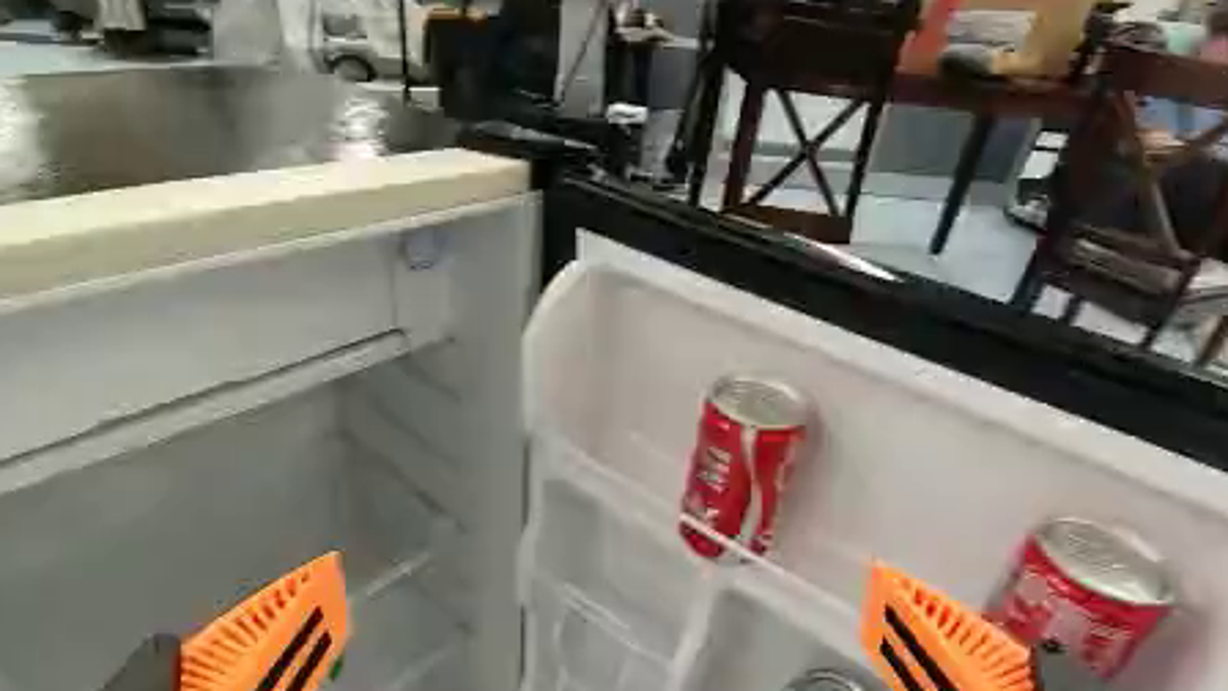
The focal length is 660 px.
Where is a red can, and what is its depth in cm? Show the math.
Position in the image: (755, 418)
Opposite edges: (691, 457), (787, 480)
Size in the image = sqrt((787 - 691)^2 + (480 - 457)^2) = 99 px
True size ≈ 5.4 cm
Distance = focal length * true size / size in the image = 660 * 5.4 / 99 = 36.0 cm
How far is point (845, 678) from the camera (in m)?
0.432
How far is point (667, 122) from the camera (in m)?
3.210
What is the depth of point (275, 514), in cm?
81.4
